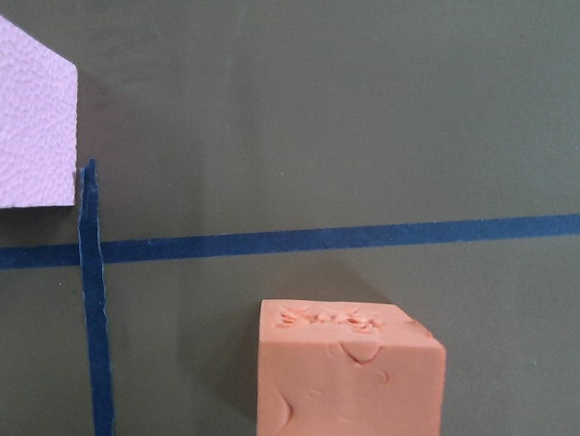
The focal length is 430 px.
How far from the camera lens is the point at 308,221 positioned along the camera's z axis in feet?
0.64

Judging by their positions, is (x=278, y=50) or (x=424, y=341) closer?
(x=424, y=341)

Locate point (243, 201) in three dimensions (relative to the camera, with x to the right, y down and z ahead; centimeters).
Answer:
(-2.1, -0.7, 19.3)

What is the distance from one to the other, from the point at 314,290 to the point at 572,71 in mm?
158

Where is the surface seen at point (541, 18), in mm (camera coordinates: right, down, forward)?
(116, -92, 196)

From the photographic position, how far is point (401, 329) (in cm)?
15.9

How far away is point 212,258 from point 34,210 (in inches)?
3.19

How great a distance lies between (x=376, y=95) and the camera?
0.19 m

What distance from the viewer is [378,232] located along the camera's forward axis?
0.20 metres

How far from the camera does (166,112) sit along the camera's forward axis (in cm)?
19.0

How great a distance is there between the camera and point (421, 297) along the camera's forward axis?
19.9cm

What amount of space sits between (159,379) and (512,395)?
0.549ft

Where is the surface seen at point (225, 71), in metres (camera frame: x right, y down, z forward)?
(-0.029, -0.065, 0.190)

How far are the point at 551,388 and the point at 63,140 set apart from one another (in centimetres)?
25.0

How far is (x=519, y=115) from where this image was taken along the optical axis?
19.8cm

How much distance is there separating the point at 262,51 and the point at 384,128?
0.07m

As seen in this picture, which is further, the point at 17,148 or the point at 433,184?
the point at 433,184

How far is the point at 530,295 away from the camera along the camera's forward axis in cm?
20.2

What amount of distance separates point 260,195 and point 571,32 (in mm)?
163

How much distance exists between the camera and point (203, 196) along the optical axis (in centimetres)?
19.2
